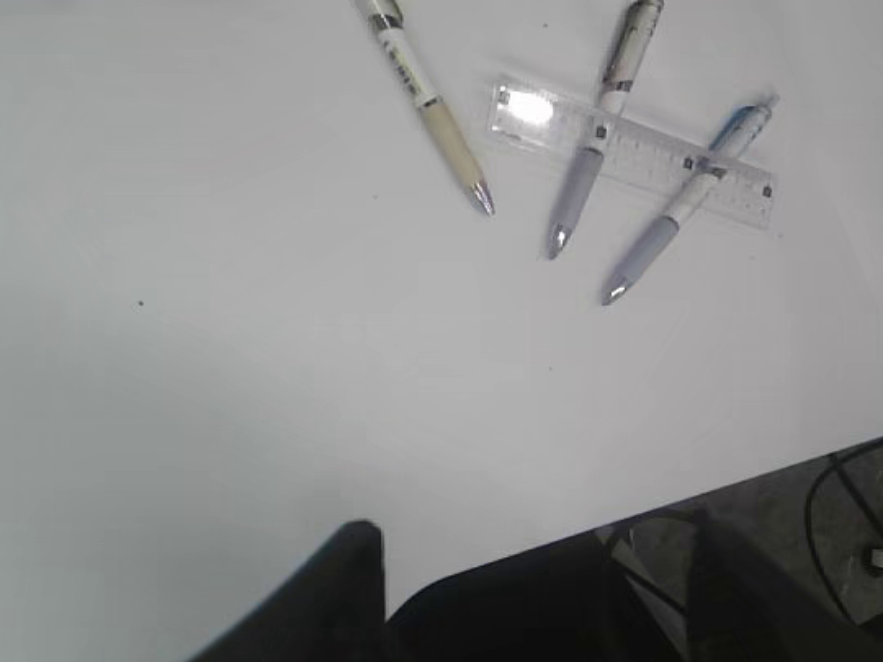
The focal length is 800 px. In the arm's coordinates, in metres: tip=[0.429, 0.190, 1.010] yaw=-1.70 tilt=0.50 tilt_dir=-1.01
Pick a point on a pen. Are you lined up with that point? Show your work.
Pen: pixel (448, 143)
Where the gripper would land: (311, 410)
Error right in the image: about 0.059 m
Error up in the image: about 0.118 m
Image right, in the arm's axes = (cos(yaw), sin(yaw)) = (cos(-1.70), sin(-1.70)) = (-0.129, -0.992)
Image up, in the arm's axes = (-sin(yaw), cos(yaw)) = (0.992, -0.129)
Move = error right * image right + error up * image up = 0.059 * (-0.129, -0.992) + 0.118 * (0.992, -0.129) = (0.109, -0.074) m
Target = tip + move = (0.429, 0.190) + (0.109, -0.074) = (0.538, 0.116) m
Length of the move = sqrt(0.109^2 + (-0.074)^2) = 0.132 m
Lined up (within 0.02 m)? 0.132 >= 0.02, so no
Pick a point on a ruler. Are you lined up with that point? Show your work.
Ruler: pixel (532, 118)
Where the gripper would land: (311, 410)
Error right in the image: about 0.102 m
Error up in the image: about 0.134 m
Image right, in the arm's axes = (cos(yaw), sin(yaw)) = (cos(-1.70), sin(-1.70)) = (-0.129, -0.992)
Image up, in the arm's axes = (-sin(yaw), cos(yaw)) = (0.992, -0.129)
Move = error right * image right + error up * image up = 0.102 * (-0.129, -0.992) + 0.134 * (0.992, -0.129) = (0.120, -0.118) m
Target = tip + move = (0.429, 0.190) + (0.120, -0.118) = (0.549, 0.072) m
Length of the move = sqrt(0.120^2 + (-0.118)^2) = 0.168 m
Lined up (within 0.02 m)? 0.168 >= 0.02, so no
